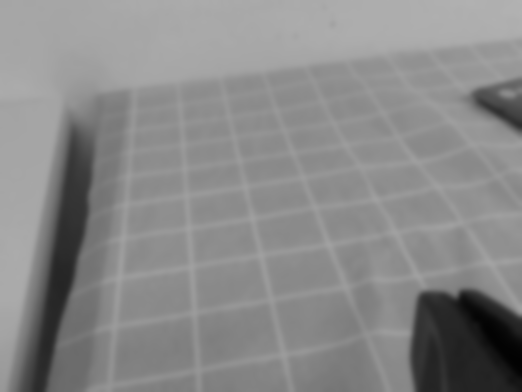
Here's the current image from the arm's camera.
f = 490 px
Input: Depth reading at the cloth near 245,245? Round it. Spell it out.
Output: fourteen inches
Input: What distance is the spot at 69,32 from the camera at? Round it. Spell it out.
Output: twenty-one inches
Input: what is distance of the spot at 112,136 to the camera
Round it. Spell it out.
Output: nineteen inches
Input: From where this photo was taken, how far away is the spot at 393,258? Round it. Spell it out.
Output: thirteen inches
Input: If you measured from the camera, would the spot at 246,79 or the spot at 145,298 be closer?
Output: the spot at 145,298
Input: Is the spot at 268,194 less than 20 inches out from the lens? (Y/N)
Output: Y
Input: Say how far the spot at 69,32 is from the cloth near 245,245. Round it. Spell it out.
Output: thirteen inches
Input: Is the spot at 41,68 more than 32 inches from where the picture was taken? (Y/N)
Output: N
